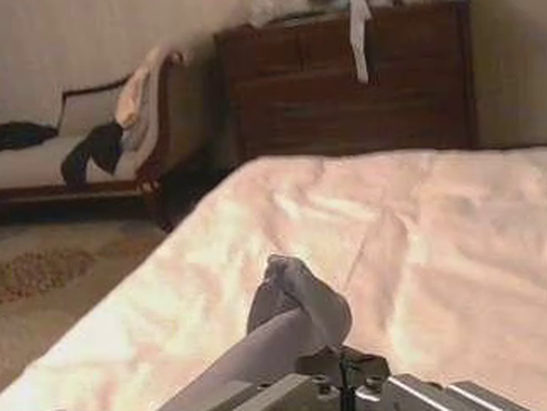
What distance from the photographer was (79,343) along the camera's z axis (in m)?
0.968

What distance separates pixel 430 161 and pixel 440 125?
1563 mm

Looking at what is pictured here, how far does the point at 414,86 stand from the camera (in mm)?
3001

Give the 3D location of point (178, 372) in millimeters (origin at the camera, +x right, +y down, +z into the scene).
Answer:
(-119, 210, 841)

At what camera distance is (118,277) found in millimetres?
2869

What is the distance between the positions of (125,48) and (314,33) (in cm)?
136.2

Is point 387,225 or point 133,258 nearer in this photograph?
point 387,225

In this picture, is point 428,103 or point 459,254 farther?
point 428,103

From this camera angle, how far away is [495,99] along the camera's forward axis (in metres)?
3.430

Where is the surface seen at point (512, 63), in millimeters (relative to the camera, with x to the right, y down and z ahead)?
(1216, -721, 3345)

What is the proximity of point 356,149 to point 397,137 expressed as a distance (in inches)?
7.93

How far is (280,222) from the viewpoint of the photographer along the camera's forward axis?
1.338 metres

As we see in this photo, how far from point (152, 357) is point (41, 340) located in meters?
1.699

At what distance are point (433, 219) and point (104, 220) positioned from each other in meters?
2.726

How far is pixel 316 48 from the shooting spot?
307.3 centimetres

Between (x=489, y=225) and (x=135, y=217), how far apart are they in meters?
2.732

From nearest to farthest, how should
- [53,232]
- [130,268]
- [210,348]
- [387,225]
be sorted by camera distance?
1. [210,348]
2. [387,225]
3. [130,268]
4. [53,232]

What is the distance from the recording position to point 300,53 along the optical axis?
10.187ft

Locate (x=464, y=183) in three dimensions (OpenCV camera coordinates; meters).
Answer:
(0.402, -0.046, 1.386)

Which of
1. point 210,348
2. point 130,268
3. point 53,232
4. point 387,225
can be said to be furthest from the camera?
point 53,232

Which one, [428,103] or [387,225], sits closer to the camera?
[387,225]

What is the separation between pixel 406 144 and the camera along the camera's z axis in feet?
10.183

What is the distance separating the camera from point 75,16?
12.907ft
